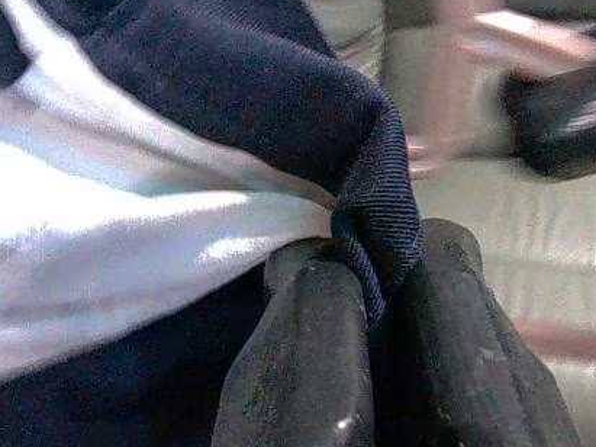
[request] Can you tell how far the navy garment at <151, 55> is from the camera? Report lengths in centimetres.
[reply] 8.3
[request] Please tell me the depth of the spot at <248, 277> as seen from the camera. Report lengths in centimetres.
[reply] 9.0
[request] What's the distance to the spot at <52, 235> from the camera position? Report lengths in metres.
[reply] 0.083
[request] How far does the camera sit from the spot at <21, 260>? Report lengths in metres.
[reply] 0.084
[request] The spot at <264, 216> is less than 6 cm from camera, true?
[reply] No.
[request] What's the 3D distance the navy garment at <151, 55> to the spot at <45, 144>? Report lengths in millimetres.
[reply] 20
